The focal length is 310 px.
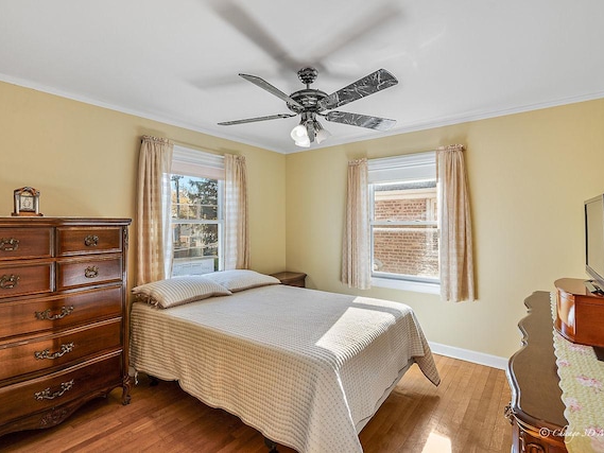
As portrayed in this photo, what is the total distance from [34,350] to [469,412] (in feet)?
10.0

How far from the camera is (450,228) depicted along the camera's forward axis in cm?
331

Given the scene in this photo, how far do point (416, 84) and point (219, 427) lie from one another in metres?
2.96

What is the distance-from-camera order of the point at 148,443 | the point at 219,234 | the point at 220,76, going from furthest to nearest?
the point at 219,234 → the point at 220,76 → the point at 148,443

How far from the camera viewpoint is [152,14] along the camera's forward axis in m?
1.65

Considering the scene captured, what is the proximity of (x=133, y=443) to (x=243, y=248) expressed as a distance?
231 centimetres

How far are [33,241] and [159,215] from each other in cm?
121

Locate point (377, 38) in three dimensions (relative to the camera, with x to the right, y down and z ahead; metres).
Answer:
(0.45, -1.12, 1.89)

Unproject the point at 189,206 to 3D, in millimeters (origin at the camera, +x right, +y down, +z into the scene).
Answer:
(-1296, -230, 3570)

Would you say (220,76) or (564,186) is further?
(564,186)

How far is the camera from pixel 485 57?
2.13 metres

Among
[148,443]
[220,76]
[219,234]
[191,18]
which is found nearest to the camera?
[191,18]

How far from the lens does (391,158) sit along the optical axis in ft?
12.2

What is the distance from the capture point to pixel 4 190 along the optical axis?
2.30 m

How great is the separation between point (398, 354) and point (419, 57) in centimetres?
211

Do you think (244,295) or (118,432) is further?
(244,295)

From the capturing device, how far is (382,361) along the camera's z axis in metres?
2.16

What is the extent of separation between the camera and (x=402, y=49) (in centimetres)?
201

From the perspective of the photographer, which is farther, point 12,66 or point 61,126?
point 61,126

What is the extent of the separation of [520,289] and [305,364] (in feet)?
8.10

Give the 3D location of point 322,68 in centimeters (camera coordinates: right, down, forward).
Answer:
(14, -112, 223)

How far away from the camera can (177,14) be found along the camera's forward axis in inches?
65.0

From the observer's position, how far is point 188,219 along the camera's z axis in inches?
140
